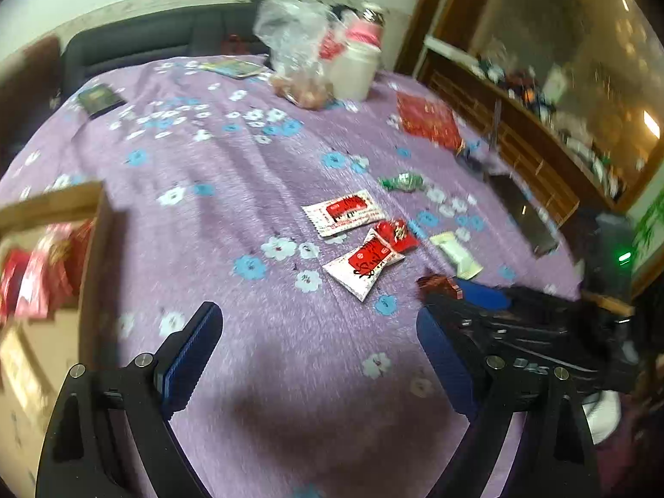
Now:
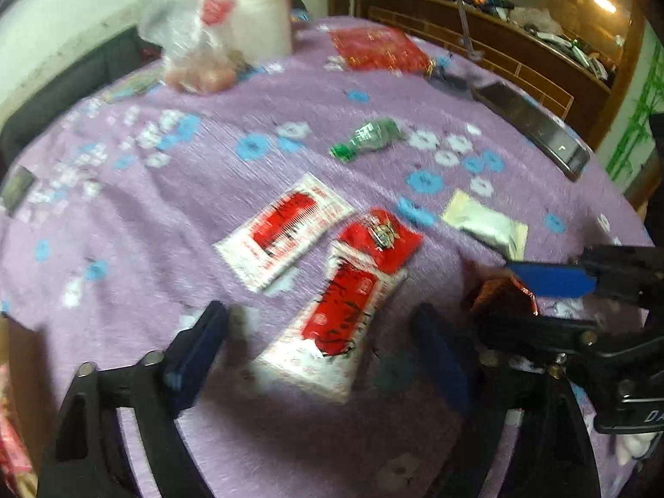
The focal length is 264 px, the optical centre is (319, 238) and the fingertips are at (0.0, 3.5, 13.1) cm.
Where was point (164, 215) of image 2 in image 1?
[266, 176]
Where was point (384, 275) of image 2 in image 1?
[394, 251]
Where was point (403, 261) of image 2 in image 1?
[405, 248]
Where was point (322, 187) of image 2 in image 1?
[371, 199]
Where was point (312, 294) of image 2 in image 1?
[353, 248]
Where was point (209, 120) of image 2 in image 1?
[306, 129]
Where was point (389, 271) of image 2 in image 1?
[397, 250]
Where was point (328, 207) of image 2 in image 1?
[372, 210]
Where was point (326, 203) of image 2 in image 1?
[371, 208]
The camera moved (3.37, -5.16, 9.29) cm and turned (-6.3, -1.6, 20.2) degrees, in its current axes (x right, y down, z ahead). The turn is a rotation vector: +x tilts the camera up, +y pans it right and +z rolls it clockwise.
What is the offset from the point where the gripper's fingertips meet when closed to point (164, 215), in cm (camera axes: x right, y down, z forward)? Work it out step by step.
Match in image 1: (266, 176)
Lens distortion: too large to triangulate
Depth by eye ≈ 15.0 cm
Right of the camera ≈ -10.1 cm
Down from the camera ≈ -1.5 cm
Offset = (right, down, depth) - fingertips = (-10.1, -1.5, 15.0) - (0.0, 3.5, 13.1) = (-10.1, -5.0, 1.9) cm
Between the fingers? no
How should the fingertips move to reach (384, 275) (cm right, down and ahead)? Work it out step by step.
Match in image 1: (394, 251)
Lens distortion: small
Without the rotation = (394, 251) rotated by (6.3, 1.6, -20.2) degrees = (397, 194)
Shift in y = 194 - 275 = -81 px
Pixels from centre = 194 - 238 = -44 px
Depth = (focal length × move down - pixels from centre × move ahead) / shift = (264 × (-5.16) - (-44) × 9.29) / (-81) = (-1362.24 - (-408.76)) / (-81) = -953.48 / (-81) = 11.8 cm
Right of the camera = (x - centre x) × depth / focal length = (384 - 319) × 11.8 / 264 = 2.9 cm
Down from the camera = (y - centre y) × depth / focal length = (275 - 238) × 11.8 / 264 = 1.7 cm
Offset = (right, down, depth) - fingertips = (2.9, 1.7, 11.8) - (0.0, 3.5, 13.1) = (2.9, -1.8, -1.3) cm
Between the fingers? no
